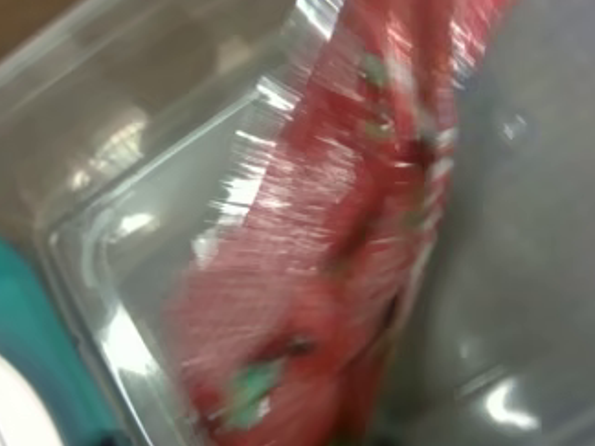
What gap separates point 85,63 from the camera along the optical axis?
20.0 cm

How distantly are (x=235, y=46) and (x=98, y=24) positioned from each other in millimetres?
77

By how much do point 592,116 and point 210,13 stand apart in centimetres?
16.3

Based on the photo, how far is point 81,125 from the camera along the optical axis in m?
0.232

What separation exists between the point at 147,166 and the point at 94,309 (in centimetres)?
7.3

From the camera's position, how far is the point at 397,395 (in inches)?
9.87

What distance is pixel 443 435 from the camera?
0.245 m

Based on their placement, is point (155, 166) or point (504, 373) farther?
point (155, 166)

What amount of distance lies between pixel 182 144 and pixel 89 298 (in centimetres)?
8.6

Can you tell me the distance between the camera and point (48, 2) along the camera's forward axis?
316 millimetres

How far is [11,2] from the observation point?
31.9 centimetres

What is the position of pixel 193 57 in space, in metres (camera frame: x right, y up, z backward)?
(-0.043, 0.067, -0.242)

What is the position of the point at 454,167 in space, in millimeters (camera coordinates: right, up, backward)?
(67, 23, -265)

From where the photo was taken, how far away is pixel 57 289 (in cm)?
27.2

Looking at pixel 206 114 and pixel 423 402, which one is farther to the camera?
pixel 206 114

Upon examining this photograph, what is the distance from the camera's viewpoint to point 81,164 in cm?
25.9

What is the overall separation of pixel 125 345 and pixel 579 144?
21.6cm

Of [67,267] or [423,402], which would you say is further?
[67,267]

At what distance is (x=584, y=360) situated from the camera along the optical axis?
0.244 m

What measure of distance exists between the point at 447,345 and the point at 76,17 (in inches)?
7.42

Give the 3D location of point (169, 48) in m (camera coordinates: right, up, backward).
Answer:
(-0.049, 0.066, -0.225)
